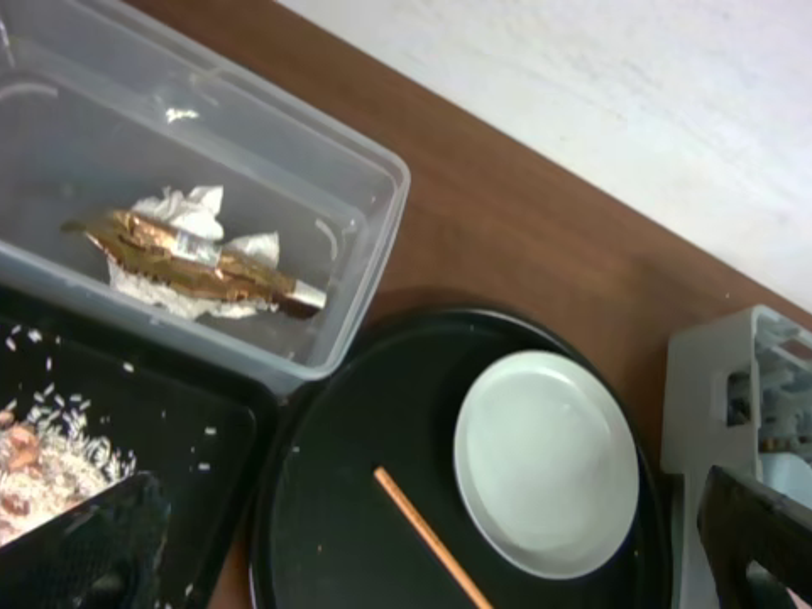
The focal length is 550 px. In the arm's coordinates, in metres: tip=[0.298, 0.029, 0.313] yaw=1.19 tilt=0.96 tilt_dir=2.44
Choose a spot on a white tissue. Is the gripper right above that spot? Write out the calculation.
White tissue: at (188, 212)
Where the gripper would land: (235, 542)
Offset right in the picture ≈ -0.069 m
Offset up in the picture ≈ 0.209 m
Picture right, in the arm's axes = (cos(yaw), sin(yaw)) = (cos(1.19), sin(1.19)) = (0.372, 0.928)
Picture up, in the arm's axes = (-sin(yaw), cos(yaw)) = (-0.928, 0.372)
Move = offset right * picture right + offset up * picture up = -0.069 * (0.372, 0.928) + 0.209 * (-0.928, 0.372) = (-0.220, 0.014) m
Goal = tip + move = (0.298, 0.029) + (-0.220, 0.014) = (0.078, 0.043) m
Length of the move = sqrt((-0.220)^2 + 0.014^2) = 0.220 m
Lined up (within 0.02 m)? 0.220 >= 0.02, so no
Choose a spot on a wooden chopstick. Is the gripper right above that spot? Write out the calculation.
Wooden chopstick: at (383, 476)
Where the gripper would land: (235, 542)
Offset right in the picture ≈ 0.103 m
Offset up in the picture ≈ 0.050 m
Picture right, in the arm's axes = (cos(yaw), sin(yaw)) = (cos(1.19), sin(1.19)) = (0.372, 0.928)
Picture up, in the arm's axes = (-sin(yaw), cos(yaw)) = (-0.928, 0.372)
Move = offset right * picture right + offset up * picture up = 0.103 * (0.372, 0.928) + 0.050 * (-0.928, 0.372) = (-0.008, 0.114) m
Goal = tip + move = (0.298, 0.029) + (-0.008, 0.114) = (0.290, 0.143) m
Length of the move = sqrt((-0.008)^2 + 0.114^2) = 0.114 m
Lined up (within 0.02 m)? 0.114 >= 0.02, so no
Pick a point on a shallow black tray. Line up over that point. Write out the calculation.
Shallow black tray: at (339, 552)
Where the gripper would land: (235, 542)
Offset right in the picture ≈ 0.073 m
Offset up in the picture ≈ -0.005 m
Picture right, in the arm's axes = (cos(yaw), sin(yaw)) = (cos(1.19), sin(1.19)) = (0.372, 0.928)
Picture up, in the arm's axes = (-sin(yaw), cos(yaw)) = (-0.928, 0.372)
Move = offset right * picture right + offset up * picture up = 0.073 * (0.372, 0.928) + (-0.005) * (-0.928, 0.372) = (0.032, 0.066) m
Goal = tip + move = (0.298, 0.029) + (0.032, 0.066) = (0.330, 0.095) m
Length of the move = sqrt(0.032^2 + 0.066^2) = 0.073 m
Lined up to begin with (within 0.02 m)? 0.073 >= 0.02, so no
